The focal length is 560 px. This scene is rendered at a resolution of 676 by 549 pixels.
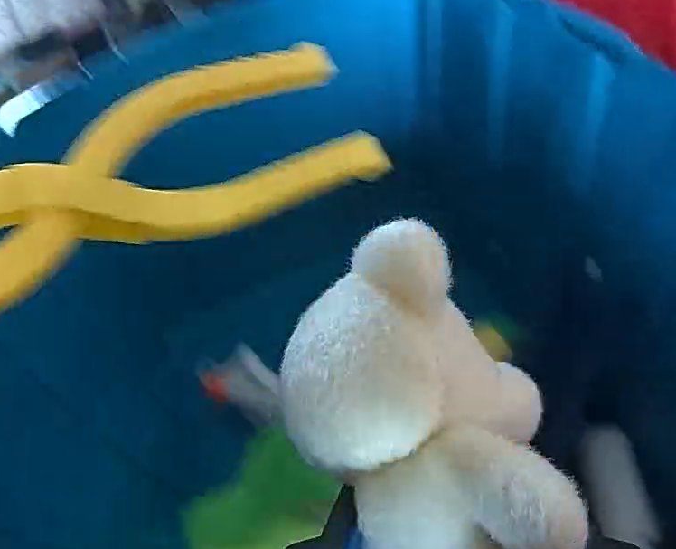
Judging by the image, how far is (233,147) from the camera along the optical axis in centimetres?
36.7

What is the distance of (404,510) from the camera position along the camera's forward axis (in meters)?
0.085

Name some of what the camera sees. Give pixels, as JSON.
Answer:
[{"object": "small cream teddy bear", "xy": [419, 383]}]

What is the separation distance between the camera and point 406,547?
0.084 meters

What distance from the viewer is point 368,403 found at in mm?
87

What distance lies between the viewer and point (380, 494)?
0.089m

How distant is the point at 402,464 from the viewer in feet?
0.290

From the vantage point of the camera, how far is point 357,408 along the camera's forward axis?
87 mm
